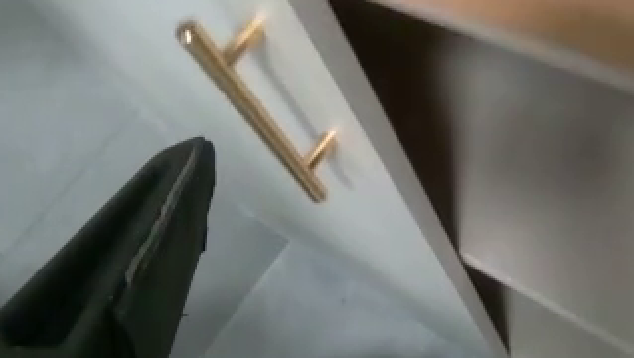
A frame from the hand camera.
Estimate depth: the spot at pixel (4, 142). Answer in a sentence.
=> Measured from the camera, the spot at pixel (4, 142) is 689 millimetres away.
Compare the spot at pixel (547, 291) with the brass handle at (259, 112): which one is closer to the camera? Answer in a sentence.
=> Comparing the spot at pixel (547, 291) and the brass handle at (259, 112), the smaller distance from the camera belongs to the brass handle at (259, 112).
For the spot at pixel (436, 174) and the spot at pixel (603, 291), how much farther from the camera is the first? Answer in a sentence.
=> The extra depth of the spot at pixel (436, 174) over the spot at pixel (603, 291) is 113 millimetres.
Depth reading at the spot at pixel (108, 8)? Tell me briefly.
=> The depth of the spot at pixel (108, 8) is 480 millimetres.
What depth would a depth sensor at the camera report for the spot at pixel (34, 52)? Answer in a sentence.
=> From the viewpoint of this photo, the spot at pixel (34, 52) is 668 millimetres away.
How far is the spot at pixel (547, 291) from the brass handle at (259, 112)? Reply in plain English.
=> Straight-line distance, the spot at pixel (547, 291) to the brass handle at (259, 112): 268 millimetres.
